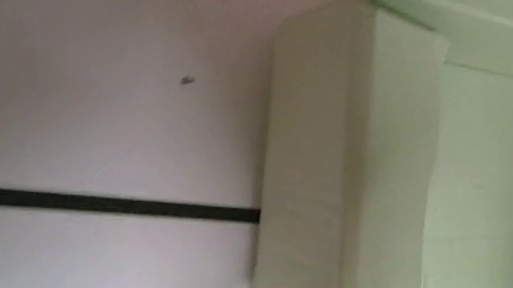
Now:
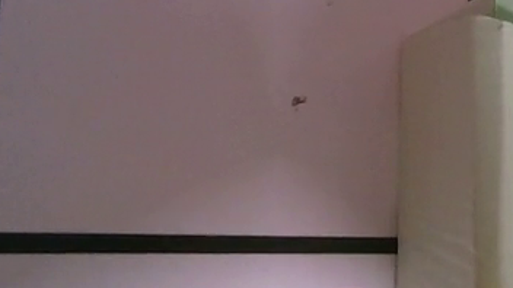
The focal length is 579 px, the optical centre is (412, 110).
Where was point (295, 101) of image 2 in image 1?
[183, 80]
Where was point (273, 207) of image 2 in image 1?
[151, 174]
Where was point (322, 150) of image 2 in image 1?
[200, 126]
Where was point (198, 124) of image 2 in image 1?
[84, 94]
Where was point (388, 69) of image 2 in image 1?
[263, 58]
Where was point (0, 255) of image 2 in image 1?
out of view
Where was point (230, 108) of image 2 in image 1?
[116, 82]
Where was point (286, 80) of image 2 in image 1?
[170, 61]
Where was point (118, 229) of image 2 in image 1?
out of view
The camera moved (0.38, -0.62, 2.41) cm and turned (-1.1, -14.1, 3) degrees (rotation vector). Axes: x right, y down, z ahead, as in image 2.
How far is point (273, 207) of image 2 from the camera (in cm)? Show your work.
Match in image 1: (151, 174)
Lens distortion: small
Corrected for the turn = (151, 174) rotated by (1.1, 14.1, -3) degrees = (312, 167)
Parallax in y = 167 - 207 = -40 px
Pixels from centre = 167 - 110 = 57 px
Depth = (focal length × move down - pixels from centre × move ahead) / parallax = (579 × (-0.62) - 57 × 2.41) / (-40) = (-358.98 - 137.37) / (-40) = -496.35 / (-40) = 12.4 cm
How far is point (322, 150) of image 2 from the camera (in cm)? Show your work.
Match in image 1: (200, 126)
Lens distortion: small
Corrected for the turn = (200, 126) rotated by (1.1, 14.1, -3) degrees = (352, 121)
Parallax in x = 352 - 322 = 30 px
Pixels from centre = 352 - 412 = -60 px
Depth = (focal length × move right - pixels from centre × move ahead) / parallax = (579 × 0.38 - (-60) × 2.41) / 30 = (220.02 - (-144.6)) / 30 = 364.62 / 30 = 12.2 cm
